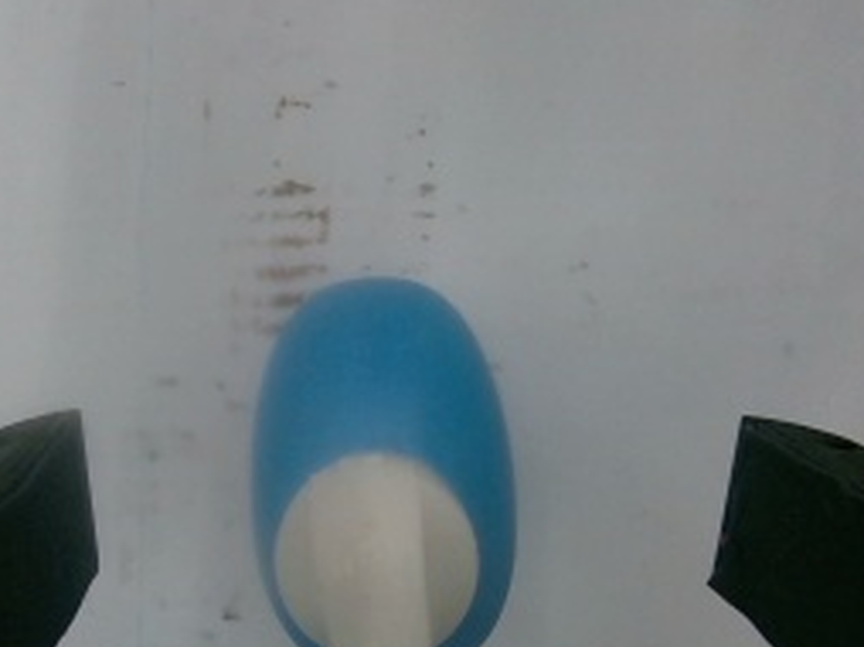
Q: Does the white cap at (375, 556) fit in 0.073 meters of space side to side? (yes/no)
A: Yes
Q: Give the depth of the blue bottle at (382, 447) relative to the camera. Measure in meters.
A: Around 0.125 meters
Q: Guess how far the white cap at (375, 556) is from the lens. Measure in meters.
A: Around 0.110 meters
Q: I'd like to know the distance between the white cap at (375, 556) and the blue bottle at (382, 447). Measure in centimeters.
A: Around 2.2 centimeters
